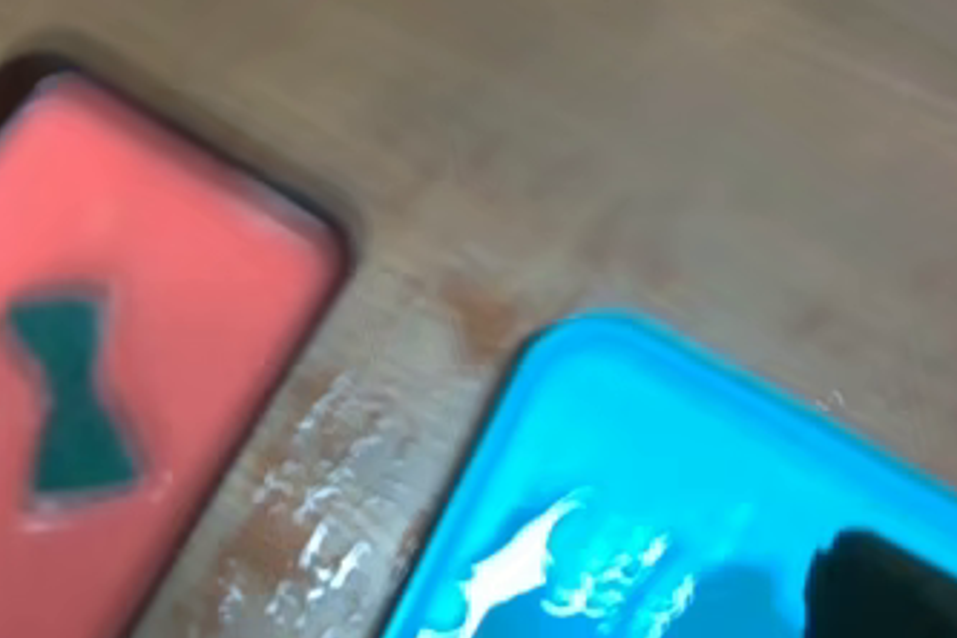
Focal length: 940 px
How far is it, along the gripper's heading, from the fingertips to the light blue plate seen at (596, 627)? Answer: 0.228 metres
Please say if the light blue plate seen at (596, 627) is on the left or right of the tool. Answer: right
